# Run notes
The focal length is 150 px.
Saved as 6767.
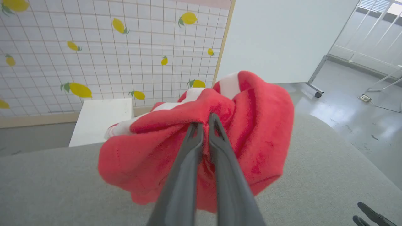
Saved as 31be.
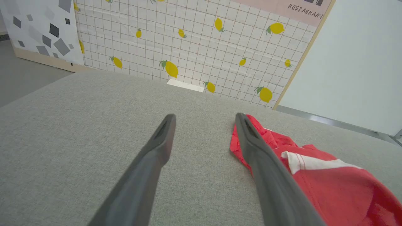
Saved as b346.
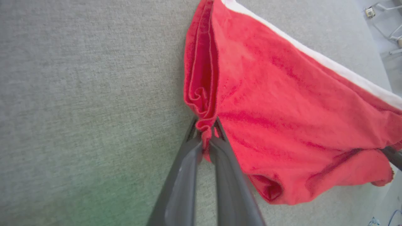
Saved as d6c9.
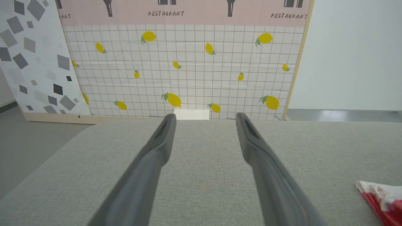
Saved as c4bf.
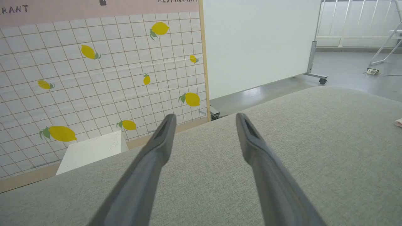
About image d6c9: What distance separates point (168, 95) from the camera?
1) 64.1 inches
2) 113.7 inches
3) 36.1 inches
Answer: 3) 36.1 inches
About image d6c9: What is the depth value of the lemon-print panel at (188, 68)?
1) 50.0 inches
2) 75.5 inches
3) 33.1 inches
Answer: 3) 33.1 inches
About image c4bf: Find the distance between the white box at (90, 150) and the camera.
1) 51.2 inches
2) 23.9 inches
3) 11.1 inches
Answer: 2) 23.9 inches
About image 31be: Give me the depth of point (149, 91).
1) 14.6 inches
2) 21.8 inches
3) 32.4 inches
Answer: 1) 14.6 inches
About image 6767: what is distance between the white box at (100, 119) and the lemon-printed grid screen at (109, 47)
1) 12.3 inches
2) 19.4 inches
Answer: 1) 12.3 inches
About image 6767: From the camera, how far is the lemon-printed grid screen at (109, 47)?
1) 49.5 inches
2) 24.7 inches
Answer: 2) 24.7 inches
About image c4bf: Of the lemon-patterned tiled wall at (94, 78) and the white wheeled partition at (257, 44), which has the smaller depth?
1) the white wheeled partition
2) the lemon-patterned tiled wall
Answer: 2) the lemon-patterned tiled wall
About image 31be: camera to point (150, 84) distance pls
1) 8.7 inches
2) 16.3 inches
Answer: 2) 16.3 inches
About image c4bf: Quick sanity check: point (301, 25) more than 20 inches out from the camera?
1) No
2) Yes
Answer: 2) Yes
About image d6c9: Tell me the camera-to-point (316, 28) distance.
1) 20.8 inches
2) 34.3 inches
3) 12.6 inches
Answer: 2) 34.3 inches
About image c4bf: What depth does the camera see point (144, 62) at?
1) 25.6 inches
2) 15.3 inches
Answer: 1) 25.6 inches
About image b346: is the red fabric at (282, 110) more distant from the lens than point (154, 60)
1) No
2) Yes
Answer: 2) Yes
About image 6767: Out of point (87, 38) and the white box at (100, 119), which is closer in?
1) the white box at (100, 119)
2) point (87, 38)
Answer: 2) point (87, 38)
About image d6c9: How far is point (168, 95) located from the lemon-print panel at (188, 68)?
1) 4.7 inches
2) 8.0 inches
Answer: 2) 8.0 inches
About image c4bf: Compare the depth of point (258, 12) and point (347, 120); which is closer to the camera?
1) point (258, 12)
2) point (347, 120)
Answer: 2) point (347, 120)
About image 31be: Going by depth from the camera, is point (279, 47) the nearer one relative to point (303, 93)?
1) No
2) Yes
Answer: 2) Yes
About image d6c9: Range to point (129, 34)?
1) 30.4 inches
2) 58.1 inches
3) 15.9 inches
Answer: 1) 30.4 inches
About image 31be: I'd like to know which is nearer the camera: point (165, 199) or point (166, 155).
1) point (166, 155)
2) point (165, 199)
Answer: 1) point (166, 155)
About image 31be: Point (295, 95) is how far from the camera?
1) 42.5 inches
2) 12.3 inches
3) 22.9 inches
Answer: 1) 42.5 inches
